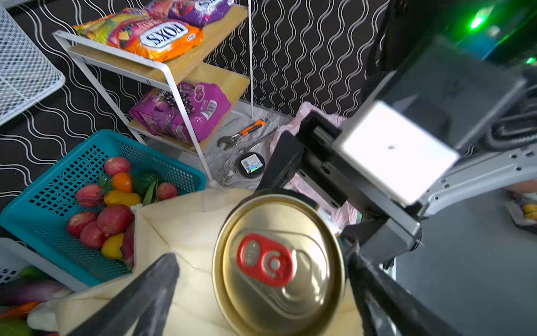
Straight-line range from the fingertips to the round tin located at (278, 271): 1.9 centimeters.
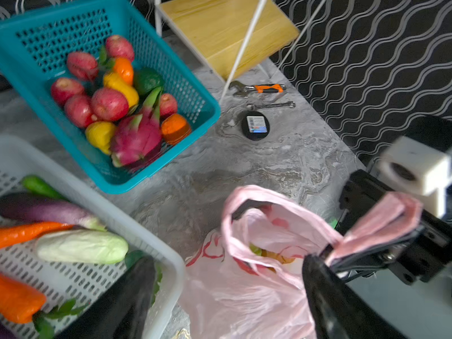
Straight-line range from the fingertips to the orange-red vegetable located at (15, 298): 38.0 centimeters.
